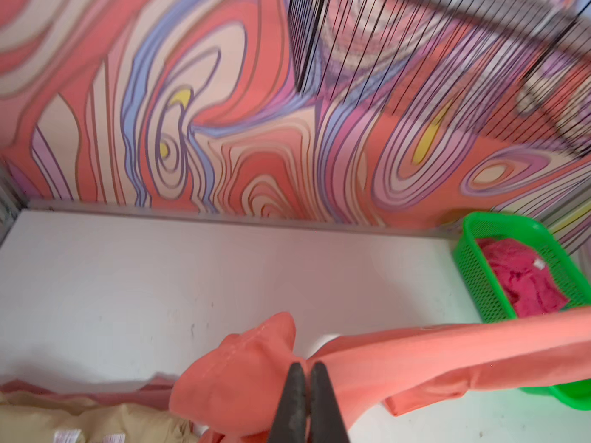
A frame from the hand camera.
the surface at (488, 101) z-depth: 486 mm.
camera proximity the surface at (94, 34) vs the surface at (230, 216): The surface at (94, 34).
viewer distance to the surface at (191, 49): 392 mm.
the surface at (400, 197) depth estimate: 654 mm.
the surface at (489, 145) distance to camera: 560 mm.
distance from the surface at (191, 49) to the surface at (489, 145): 562 mm.
